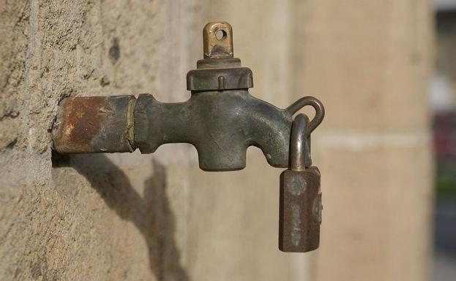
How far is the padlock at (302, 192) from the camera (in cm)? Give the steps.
Edges: (300, 113), (300, 253)
Actual span ≈ 6.8 cm
Apparent span = 253 − 113 = 140 px
Focal length ≈ 1570 px
Depth = focal length × actual span ÷ apparent span = 1570 × 6.8 ÷ 140 = 76.3 cm
